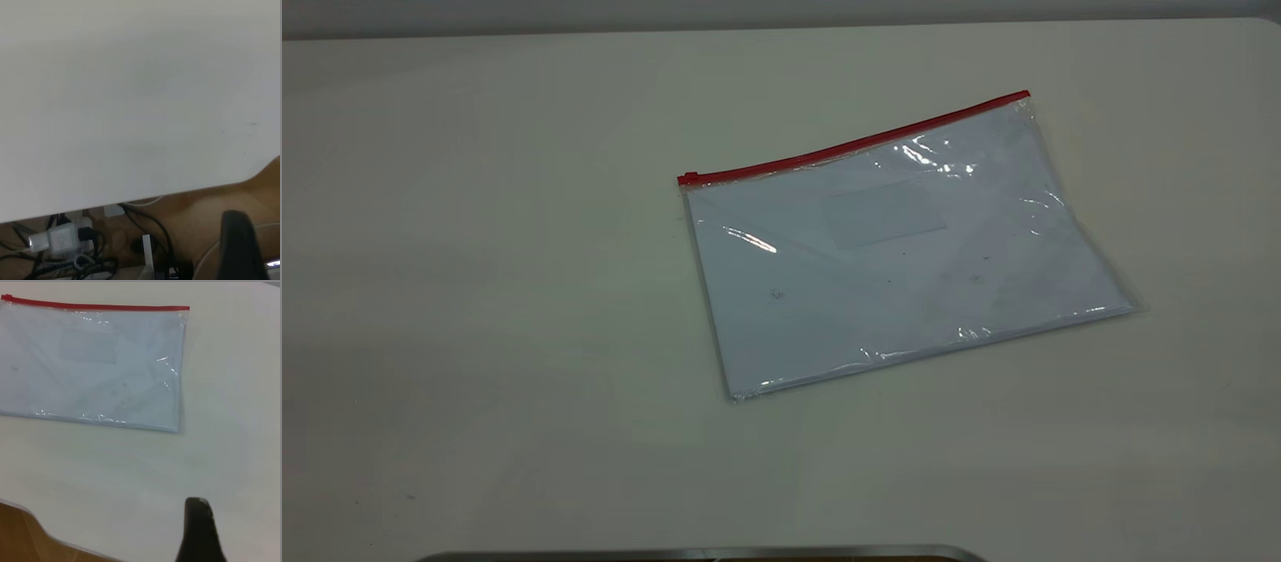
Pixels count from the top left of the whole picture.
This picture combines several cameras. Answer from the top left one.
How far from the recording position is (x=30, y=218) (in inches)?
17.19

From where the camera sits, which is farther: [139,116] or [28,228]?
[28,228]

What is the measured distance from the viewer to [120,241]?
1.151 meters

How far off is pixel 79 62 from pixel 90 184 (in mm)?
137

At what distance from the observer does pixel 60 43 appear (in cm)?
46.6

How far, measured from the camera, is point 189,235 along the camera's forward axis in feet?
3.762

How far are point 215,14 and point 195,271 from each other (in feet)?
2.792

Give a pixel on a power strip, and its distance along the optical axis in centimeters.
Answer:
(60, 239), 104.9 centimeters

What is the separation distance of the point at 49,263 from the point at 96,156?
2.550 feet

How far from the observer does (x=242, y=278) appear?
8.6 centimetres

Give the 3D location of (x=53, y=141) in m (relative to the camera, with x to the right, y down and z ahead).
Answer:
(-0.093, 0.002, 0.446)

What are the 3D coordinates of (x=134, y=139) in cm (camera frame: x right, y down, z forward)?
(-0.6, 0.0, 43.7)

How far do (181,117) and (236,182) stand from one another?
0.300 ft

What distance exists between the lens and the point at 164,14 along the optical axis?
0.461m

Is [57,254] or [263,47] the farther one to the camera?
[57,254]

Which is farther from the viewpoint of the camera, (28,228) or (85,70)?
(28,228)

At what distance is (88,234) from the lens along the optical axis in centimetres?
110.9

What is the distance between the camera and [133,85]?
44.9cm
